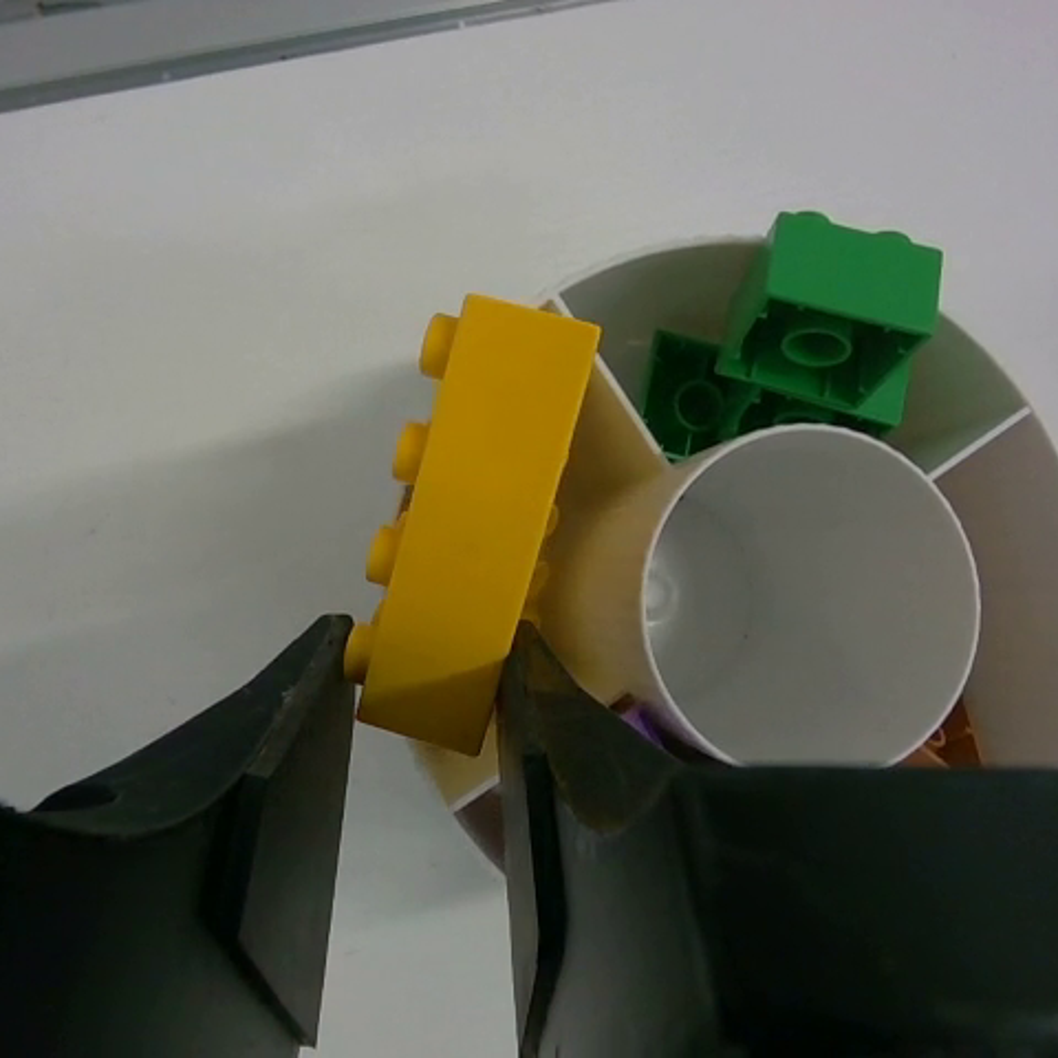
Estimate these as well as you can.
Q1. For a vector drawn from the yellow lego at <457, 563> to the green plastic brick at <834, 307> in image coordinates, does its horizontal component point right or left?
(A) right
(B) left
A1. A

Q2. Would it be a mistake to describe the yellow lego at <457, 563> as being to the right of the green plastic brick at <834, 307> in this photo?
(A) yes
(B) no
A2. A

Q3. Which of the green plastic brick at <834, 307> or the yellow lego at <457, 563> would a wiper moving upward from the image's bottom border reach sooner?
(A) the green plastic brick
(B) the yellow lego
A3. B

